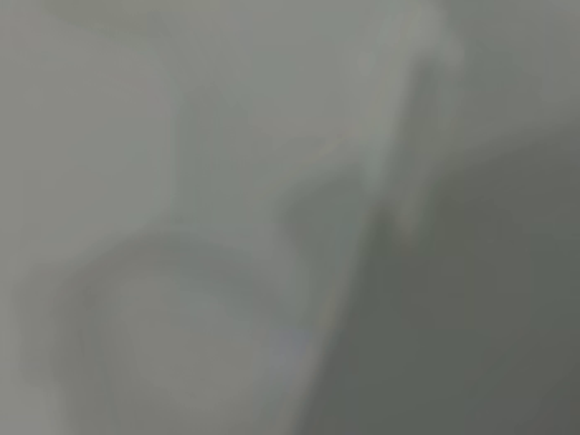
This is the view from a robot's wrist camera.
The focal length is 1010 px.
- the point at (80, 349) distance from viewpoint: 23.1 cm
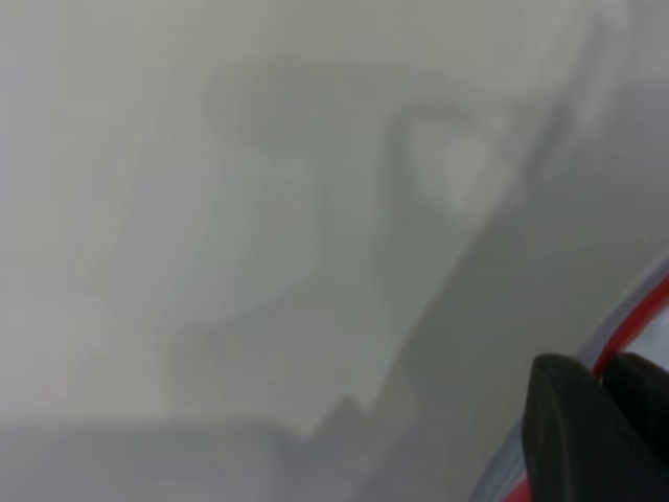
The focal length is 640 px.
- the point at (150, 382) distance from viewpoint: 18.1 cm
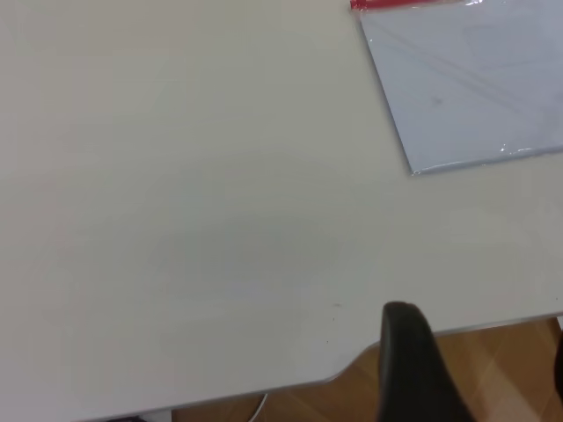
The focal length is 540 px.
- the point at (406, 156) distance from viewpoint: 54.9 cm
